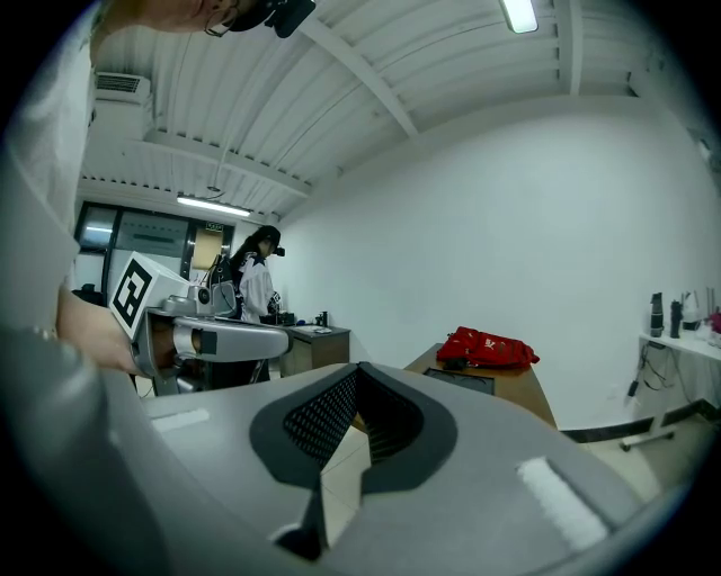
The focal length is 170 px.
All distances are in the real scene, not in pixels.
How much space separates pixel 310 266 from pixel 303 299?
0.517 meters

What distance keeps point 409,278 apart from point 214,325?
136.2 centimetres

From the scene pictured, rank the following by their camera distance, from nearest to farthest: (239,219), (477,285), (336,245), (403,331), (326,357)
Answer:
1. (477,285)
2. (403,331)
3. (326,357)
4. (336,245)
5. (239,219)

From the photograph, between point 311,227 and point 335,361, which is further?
point 311,227

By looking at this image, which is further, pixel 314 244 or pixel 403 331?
pixel 314 244

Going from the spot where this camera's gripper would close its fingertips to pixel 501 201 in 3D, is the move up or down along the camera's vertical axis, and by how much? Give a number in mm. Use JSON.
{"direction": "up", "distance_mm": 627}

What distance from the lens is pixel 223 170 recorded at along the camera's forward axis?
1810 millimetres

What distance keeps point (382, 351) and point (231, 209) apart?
3.021 metres

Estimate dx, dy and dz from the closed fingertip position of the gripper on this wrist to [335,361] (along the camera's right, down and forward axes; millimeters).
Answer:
(-257, 728, 1515)

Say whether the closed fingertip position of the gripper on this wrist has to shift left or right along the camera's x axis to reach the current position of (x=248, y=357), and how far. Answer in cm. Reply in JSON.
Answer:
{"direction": "left", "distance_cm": 8.9}

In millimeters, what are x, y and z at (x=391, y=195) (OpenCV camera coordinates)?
(288, -855, 1504)

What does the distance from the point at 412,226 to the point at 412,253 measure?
0.233 m

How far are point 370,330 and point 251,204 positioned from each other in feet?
10.766

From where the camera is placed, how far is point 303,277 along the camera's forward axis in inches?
96.89

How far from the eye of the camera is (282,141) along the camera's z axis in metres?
1.536

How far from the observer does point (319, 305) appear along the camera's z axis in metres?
2.174

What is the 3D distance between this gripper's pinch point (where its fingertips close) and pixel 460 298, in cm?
122.5

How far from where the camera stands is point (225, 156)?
4.898 ft

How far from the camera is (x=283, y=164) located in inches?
76.46

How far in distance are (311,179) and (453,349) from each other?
276.3 cm

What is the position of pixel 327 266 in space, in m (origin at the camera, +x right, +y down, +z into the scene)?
(-0.422, -0.230, 2.081)

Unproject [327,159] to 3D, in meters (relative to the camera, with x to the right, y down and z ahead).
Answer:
(-0.441, -1.632, 1.899)

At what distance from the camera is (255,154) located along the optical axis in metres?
1.673

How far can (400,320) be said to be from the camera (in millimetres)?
1410

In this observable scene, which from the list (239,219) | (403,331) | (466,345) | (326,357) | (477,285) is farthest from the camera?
(239,219)

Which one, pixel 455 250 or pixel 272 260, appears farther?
pixel 272 260

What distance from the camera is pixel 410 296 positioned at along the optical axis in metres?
1.360
